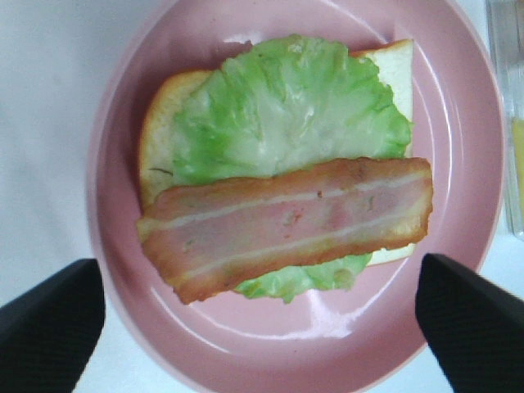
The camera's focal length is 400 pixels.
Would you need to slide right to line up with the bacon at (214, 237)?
nope
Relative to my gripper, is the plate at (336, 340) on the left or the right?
right
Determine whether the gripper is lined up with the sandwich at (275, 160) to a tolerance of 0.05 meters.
yep
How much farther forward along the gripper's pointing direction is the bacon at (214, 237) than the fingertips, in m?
0.04
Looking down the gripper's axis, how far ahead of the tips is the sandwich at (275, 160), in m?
0.06
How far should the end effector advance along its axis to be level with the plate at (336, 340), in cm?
7
